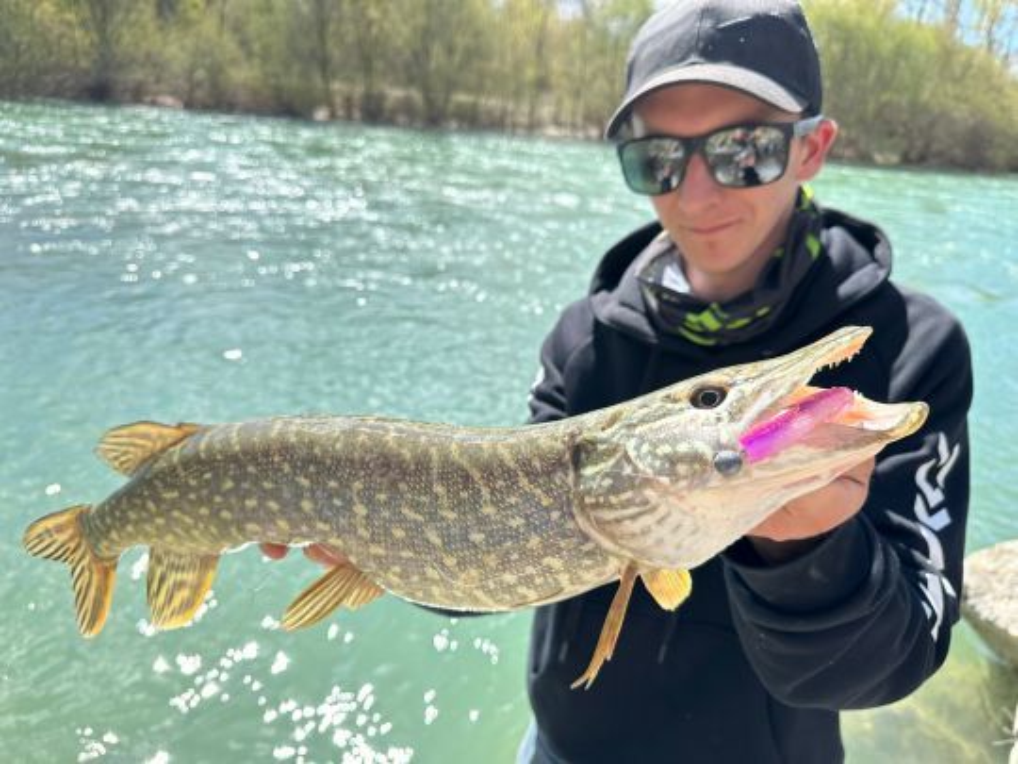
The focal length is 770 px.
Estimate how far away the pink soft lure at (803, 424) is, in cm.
33.4
